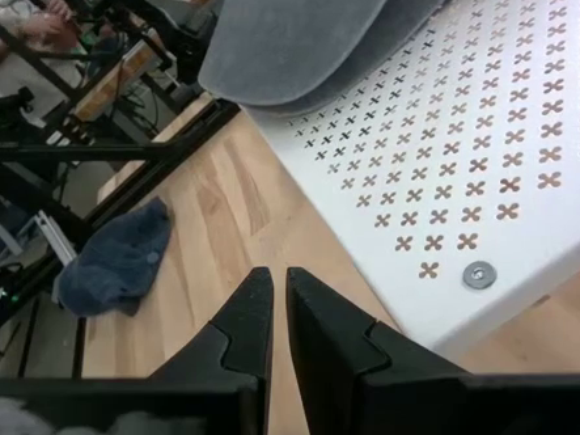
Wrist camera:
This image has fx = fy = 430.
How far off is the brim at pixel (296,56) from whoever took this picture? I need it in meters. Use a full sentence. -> From where the picture was taken, the brim at pixel (296,56) is about 0.24 metres away.
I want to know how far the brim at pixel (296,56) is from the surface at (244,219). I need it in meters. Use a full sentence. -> The vector from the brim at pixel (296,56) to the surface at (244,219) has a length of 0.29 metres.
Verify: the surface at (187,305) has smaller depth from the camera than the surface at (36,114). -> Yes.
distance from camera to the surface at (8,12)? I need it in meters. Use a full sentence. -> Seen from the camera, the surface at (8,12) lies at a depth of 1.54 metres.
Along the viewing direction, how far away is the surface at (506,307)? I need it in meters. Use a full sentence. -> From where the picture was taken, the surface at (506,307) is about 0.13 metres away.
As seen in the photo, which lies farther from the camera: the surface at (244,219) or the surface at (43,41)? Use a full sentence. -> In this photo, of the surface at (244,219) and the surface at (43,41), the more distant one is the surface at (43,41).
